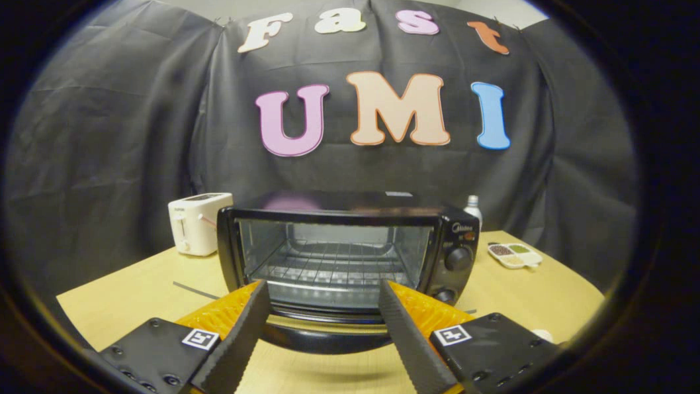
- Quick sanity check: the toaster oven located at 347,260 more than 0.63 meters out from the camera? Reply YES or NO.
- NO.
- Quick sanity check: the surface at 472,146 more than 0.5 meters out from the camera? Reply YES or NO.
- YES.
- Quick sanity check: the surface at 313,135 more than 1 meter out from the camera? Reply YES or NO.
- NO.
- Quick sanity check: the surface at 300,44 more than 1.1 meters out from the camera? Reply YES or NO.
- NO.
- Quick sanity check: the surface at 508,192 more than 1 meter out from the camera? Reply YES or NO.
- NO.
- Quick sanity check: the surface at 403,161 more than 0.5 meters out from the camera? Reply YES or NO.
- YES.
